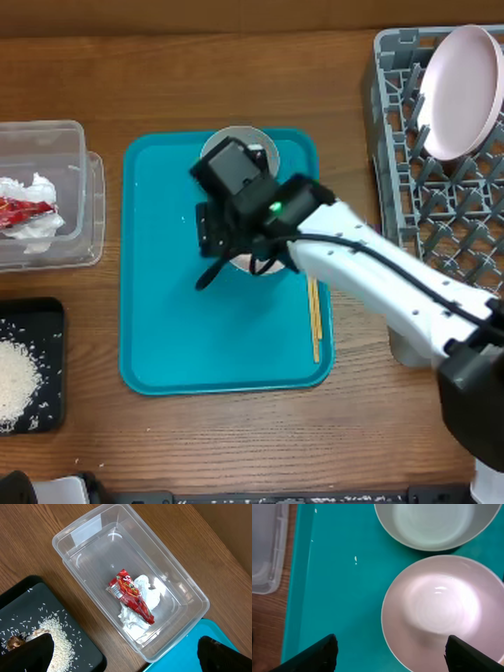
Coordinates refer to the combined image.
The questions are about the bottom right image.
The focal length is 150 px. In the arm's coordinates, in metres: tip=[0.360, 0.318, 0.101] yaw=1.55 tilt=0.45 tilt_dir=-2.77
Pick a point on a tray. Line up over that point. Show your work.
Tray: pixel (336, 597)
Spot straight below the gripper: (403, 617)
Gap right in the image: about -0.098 m
Gap up in the image: about 0.018 m
Image right, in the arm's axes = (cos(yaw), sin(yaw)) = (cos(1.55), sin(1.55)) = (0.021, 1.000)
Image up, in the arm's axes = (-sin(yaw), cos(yaw)) = (-1.000, 0.021)
Move = gap right * image right + gap up * image up = -0.098 * (0.021, 1.000) + 0.018 * (-1.000, 0.021) = (-0.020, -0.098) m
New position = tip + move = (0.360, 0.318) + (-0.020, -0.098) = (0.340, 0.220) m
Length of the move = sqrt((-0.020)^2 + (-0.098)^2) = 0.100 m
Lined up before moving (within 0.02 m)? 0.100 >= 0.02, so no
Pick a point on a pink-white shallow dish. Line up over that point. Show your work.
Pink-white shallow dish: pixel (448, 611)
Spot straight below the gripper: (403, 617)
Gap right in the image: about 0.050 m
Gap up in the image: about 0.006 m
Image right, in the arm's axes = (cos(yaw), sin(yaw)) = (cos(1.55), sin(1.55)) = (0.021, 1.000)
Image up, in the arm's axes = (-sin(yaw), cos(yaw)) = (-1.000, 0.021)
Move = gap right * image right + gap up * image up = 0.050 * (0.021, 1.000) + 0.006 * (-1.000, 0.021) = (-0.005, 0.050) m
New position = tip + move = (0.360, 0.318) + (-0.005, 0.050) = (0.355, 0.368) m
Length of the move = sqrt((-0.005)^2 + 0.050^2) = 0.050 m
Lined up before moving (within 0.02 m)? 0.050 >= 0.02, so no
